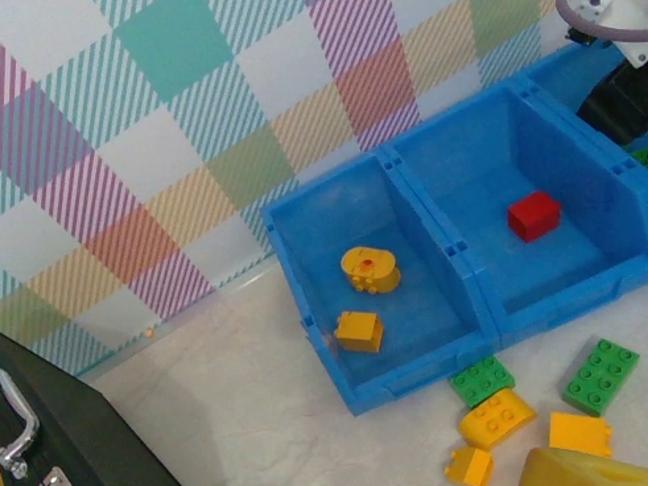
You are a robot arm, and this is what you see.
Question: Is a small cleared corner of the counter enough for the blue bin seen at <437, 324> if it's enough for the red lego seen at <533, 215>?
(A) no (B) yes
Answer: A

Question: Sliding a ruler held flat across the picture from its bottom edge upward, which of the green lego seen at <595, 386> or the red lego seen at <533, 215> does the ruler reach first?
(A) the red lego (B) the green lego
Answer: B

Question: Using clock directions with 12 straight ahead, is the red lego seen at <533, 215> nearer 9 o'clock or 3 o'clock for someone behind the camera facing the same way?
(A) 9 o'clock (B) 3 o'clock
Answer: B

Question: From one position equally far from both, which of the red lego seen at <533, 215> or the blue bin seen at <437, 324> would still fit entirely in the frame at a tighter zoom?
(A) the red lego (B) the blue bin
Answer: A

Question: Cropping slivers off the image's lower edge, which object is lost sooner, the red lego seen at <533, 215> or the green lego seen at <595, 386>?
(A) the green lego (B) the red lego
Answer: A

